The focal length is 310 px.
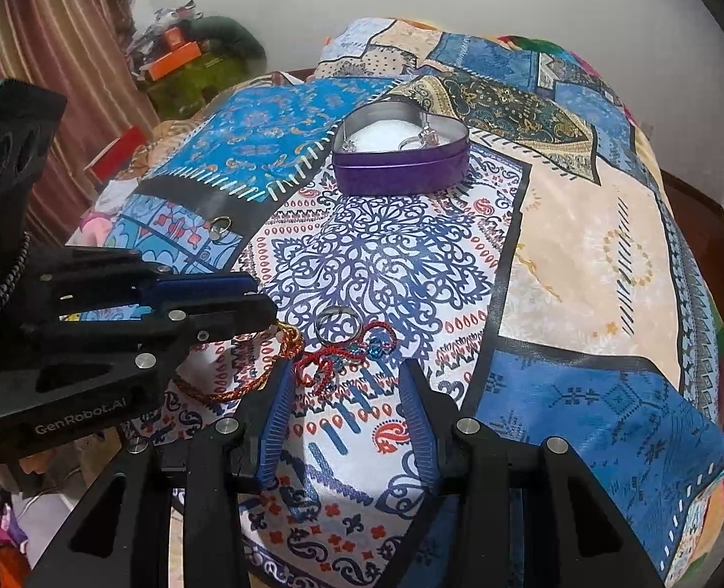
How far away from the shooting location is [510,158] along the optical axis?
0.736 feet

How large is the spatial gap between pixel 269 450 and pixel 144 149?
1.073m

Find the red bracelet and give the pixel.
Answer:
(340, 352)

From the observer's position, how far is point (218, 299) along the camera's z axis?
11.5 centimetres

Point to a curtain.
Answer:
(54, 63)

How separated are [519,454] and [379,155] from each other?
0.561 ft

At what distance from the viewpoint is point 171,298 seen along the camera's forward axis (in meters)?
0.112

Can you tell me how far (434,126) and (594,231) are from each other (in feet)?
0.492

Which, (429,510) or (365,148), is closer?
(429,510)

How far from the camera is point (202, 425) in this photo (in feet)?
0.349

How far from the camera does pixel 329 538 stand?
7.8 cm

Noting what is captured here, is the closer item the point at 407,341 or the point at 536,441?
the point at 536,441

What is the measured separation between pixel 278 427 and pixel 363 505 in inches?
1.60

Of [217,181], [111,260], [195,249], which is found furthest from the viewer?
[217,181]

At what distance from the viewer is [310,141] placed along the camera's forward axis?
24.5 cm

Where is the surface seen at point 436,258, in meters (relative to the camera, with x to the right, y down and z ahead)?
(0.038, -0.018, 0.152)

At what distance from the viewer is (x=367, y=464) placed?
0.097 m

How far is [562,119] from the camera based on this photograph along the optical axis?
0.838 ft

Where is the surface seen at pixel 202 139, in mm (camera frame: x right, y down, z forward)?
(-178, -177, 283)
